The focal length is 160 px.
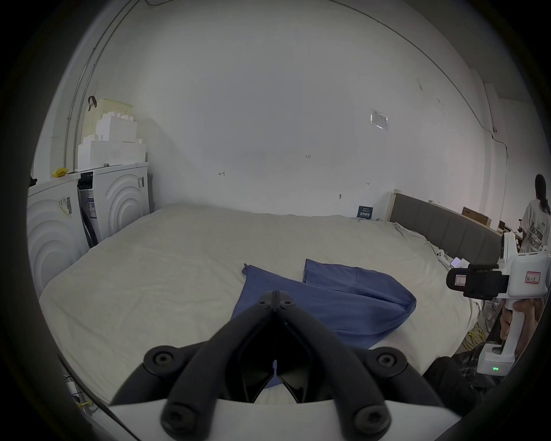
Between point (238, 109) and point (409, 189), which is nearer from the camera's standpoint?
point (238, 109)

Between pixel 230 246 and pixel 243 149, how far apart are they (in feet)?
2.603

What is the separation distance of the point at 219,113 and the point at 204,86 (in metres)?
0.294

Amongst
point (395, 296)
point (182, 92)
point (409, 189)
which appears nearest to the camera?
point (395, 296)

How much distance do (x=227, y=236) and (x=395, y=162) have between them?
167.1 cm

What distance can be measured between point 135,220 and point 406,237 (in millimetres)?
1940

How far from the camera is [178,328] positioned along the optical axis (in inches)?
10.76

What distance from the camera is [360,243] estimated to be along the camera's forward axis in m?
0.836

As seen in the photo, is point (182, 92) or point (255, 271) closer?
point (255, 271)

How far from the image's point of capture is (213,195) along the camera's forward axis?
120.6 centimetres

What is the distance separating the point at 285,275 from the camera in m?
0.522

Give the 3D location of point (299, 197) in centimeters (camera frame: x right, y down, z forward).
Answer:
(18.6, -18.9, 129.2)

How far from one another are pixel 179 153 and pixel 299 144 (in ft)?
3.095

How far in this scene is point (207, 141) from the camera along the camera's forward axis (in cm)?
106.6

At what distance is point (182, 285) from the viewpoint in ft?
1.306

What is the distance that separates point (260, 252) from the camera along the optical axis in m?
0.645

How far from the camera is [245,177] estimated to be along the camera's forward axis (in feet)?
3.915

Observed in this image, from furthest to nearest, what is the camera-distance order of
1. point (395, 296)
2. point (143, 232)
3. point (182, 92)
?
1. point (182, 92)
2. point (143, 232)
3. point (395, 296)

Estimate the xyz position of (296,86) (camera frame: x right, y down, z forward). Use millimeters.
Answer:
(162, -1061, 989)

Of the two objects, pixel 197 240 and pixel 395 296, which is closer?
pixel 395 296

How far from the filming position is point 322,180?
50.02 inches

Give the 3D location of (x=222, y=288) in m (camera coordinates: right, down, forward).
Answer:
(-0.154, 0.193, 0.425)

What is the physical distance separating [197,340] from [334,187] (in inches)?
52.95
